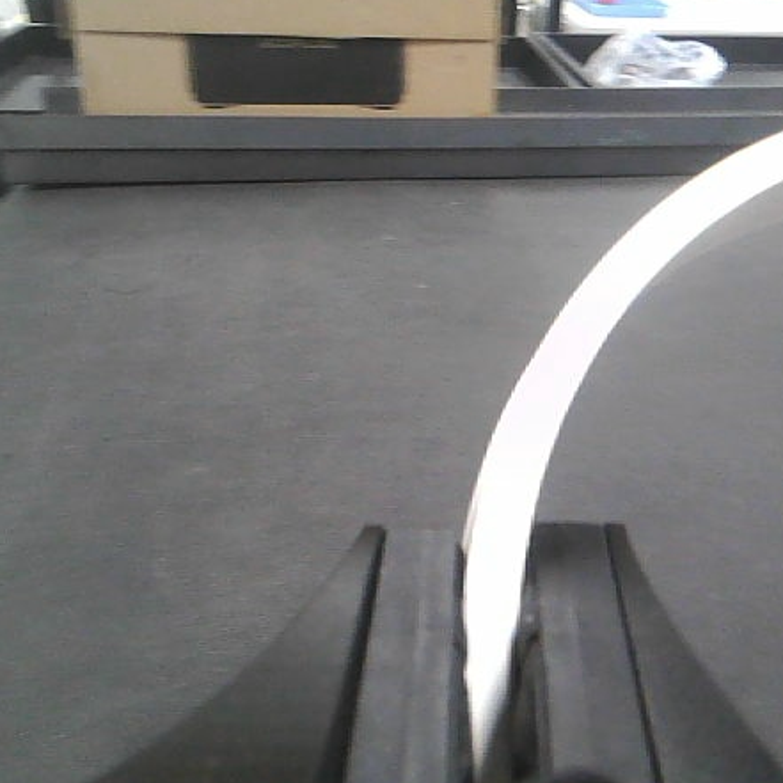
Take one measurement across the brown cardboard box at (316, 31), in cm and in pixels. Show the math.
Real span ~ 46.0 cm
Edges: (75, 31), (498, 31)
Span in the image = 498 - 75 = 423 px
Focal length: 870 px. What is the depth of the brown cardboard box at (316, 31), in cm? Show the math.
Distance = focal length * real span / span in the image = 870 * 46.0 / 423 = 94.6 cm
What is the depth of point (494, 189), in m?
1.056
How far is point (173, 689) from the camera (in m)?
0.431
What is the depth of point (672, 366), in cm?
72.2
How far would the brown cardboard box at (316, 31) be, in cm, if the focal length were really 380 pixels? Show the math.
Distance = focal length * real span / span in the image = 380 * 46.0 / 423 = 41.3 cm
